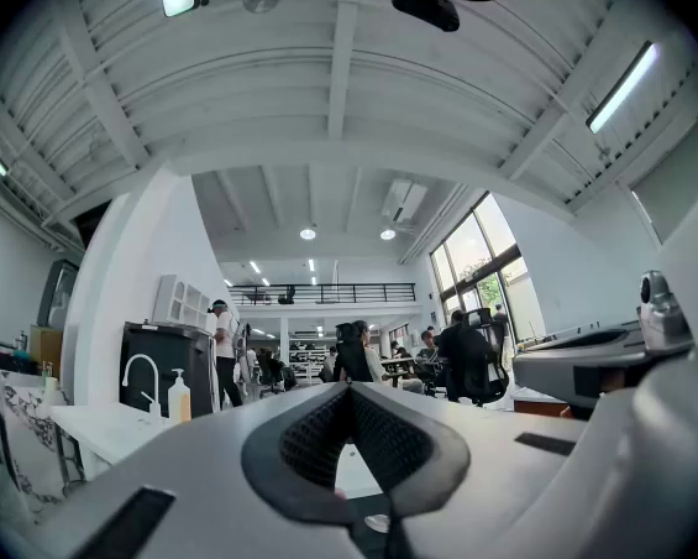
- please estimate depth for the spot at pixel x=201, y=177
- 428.8 centimetres
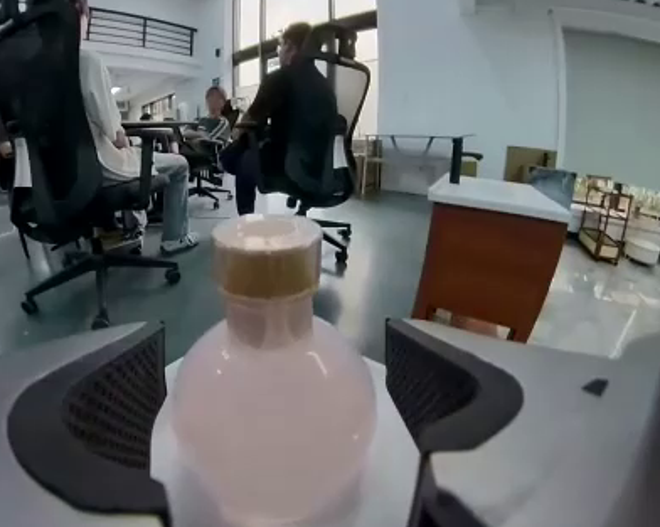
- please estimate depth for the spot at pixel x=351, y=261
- 141.6 centimetres
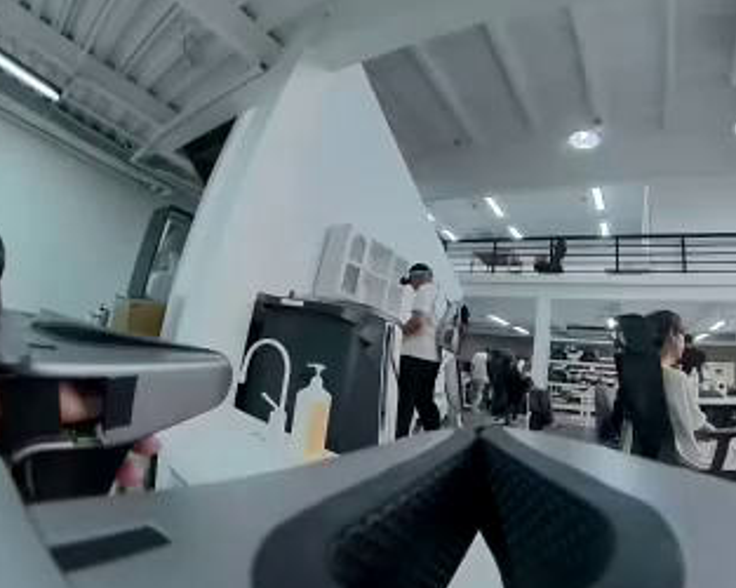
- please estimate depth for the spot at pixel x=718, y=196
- 416.9 centimetres
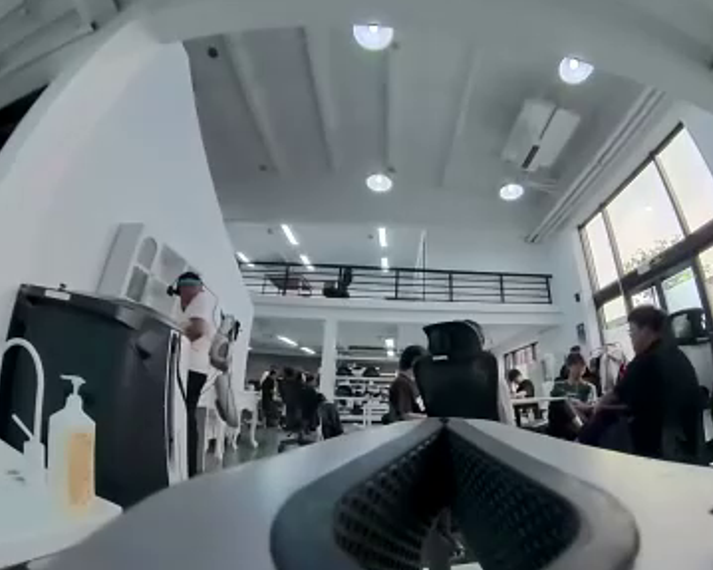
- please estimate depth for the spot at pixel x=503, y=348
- 717.8 centimetres
